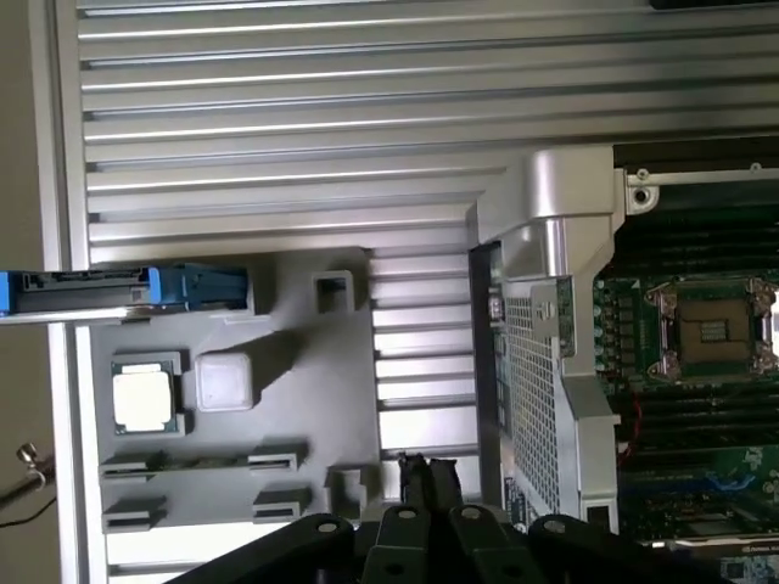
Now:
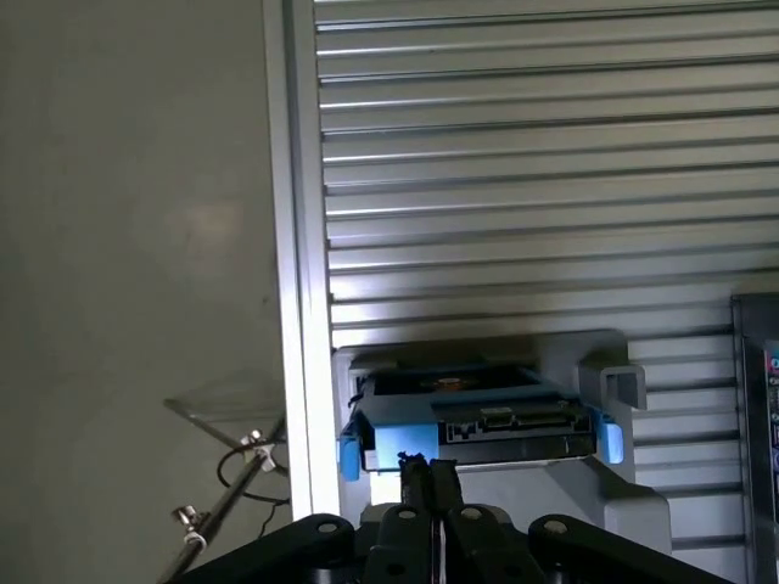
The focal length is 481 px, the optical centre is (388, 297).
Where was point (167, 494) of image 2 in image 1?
hidden
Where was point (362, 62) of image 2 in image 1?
out of view
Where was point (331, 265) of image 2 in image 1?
[90, 187]
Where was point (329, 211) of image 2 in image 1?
[88, 135]
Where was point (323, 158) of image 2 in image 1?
[83, 86]
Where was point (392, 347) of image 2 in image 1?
[146, 264]
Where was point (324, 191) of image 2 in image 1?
[84, 117]
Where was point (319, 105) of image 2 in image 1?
[79, 35]
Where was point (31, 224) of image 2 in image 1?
out of view
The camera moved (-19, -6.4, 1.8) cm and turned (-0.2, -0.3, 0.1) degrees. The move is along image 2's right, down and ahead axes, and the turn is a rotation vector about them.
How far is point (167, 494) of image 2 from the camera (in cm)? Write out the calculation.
Match in image 1: hidden, so can't triangulate
Depth by eye: about 116.2 cm
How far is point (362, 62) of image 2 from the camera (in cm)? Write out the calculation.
Match in image 1: out of view, so can't triangulate
Depth by eye: about 35.4 cm
